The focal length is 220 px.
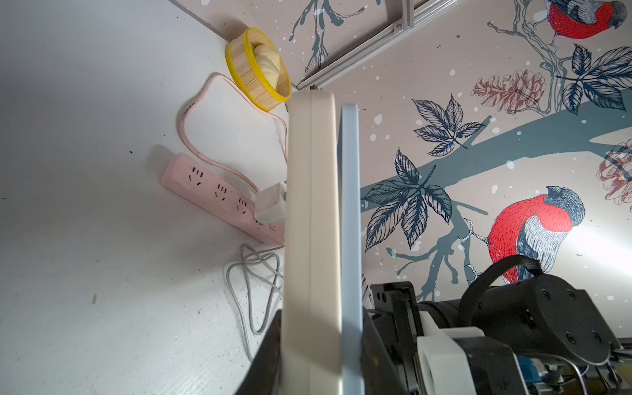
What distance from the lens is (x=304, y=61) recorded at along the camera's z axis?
794 millimetres

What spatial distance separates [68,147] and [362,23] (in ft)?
2.649

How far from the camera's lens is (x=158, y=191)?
282 millimetres

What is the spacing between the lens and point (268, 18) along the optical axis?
57.7cm

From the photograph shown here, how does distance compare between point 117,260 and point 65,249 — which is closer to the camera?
point 65,249

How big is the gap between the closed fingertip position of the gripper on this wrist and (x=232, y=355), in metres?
0.285

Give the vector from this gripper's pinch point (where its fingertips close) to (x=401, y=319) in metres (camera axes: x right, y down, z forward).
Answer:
(0.078, 0.055, 0.102)

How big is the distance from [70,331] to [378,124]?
830mm

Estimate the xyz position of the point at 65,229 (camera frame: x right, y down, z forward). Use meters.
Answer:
(-0.225, 0.031, 0.200)

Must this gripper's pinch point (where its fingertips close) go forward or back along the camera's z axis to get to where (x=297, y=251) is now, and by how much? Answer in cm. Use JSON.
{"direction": "back", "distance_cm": 2.2}

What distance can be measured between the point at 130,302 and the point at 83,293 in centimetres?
3.9

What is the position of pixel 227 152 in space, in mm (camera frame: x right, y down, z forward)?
(-161, -71, 410)

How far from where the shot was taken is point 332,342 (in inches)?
2.62

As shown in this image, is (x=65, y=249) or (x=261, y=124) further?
(x=261, y=124)

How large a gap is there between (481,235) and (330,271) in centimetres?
82.6

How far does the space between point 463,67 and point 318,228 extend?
850 millimetres

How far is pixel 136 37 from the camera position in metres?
0.317

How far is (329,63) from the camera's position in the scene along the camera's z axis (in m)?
0.862

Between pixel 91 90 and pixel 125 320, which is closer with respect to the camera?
pixel 125 320

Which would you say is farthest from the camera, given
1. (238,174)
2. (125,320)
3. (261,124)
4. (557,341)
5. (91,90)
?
(261,124)

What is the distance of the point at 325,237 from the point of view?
2.98 inches

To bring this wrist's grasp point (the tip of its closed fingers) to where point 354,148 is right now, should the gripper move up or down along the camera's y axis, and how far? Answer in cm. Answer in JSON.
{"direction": "up", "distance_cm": 6.8}

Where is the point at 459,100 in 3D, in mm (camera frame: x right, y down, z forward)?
(456, -272, 697)

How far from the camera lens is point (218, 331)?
11.66 inches

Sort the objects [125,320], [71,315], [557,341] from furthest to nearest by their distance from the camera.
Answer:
[125,320] > [71,315] > [557,341]

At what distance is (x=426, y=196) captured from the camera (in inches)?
29.87

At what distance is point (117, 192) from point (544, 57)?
98.8 centimetres
